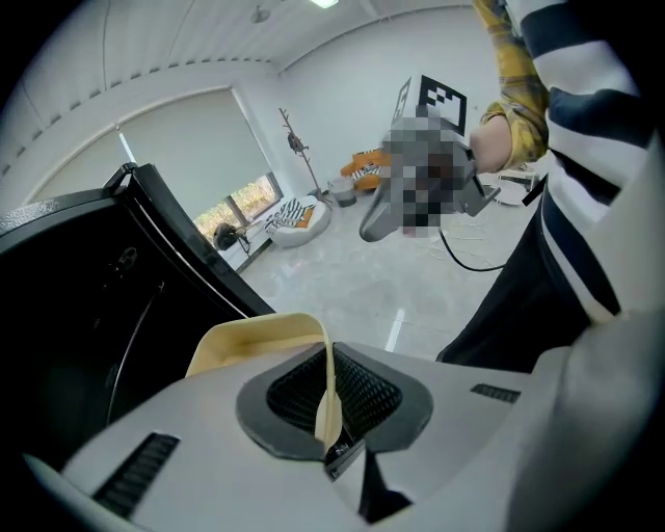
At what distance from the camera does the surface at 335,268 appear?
56.8 inches
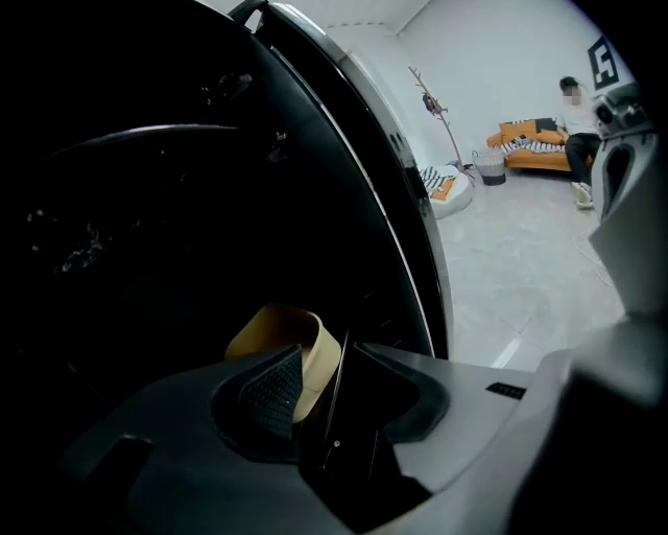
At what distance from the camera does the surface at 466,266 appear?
34.7 inches
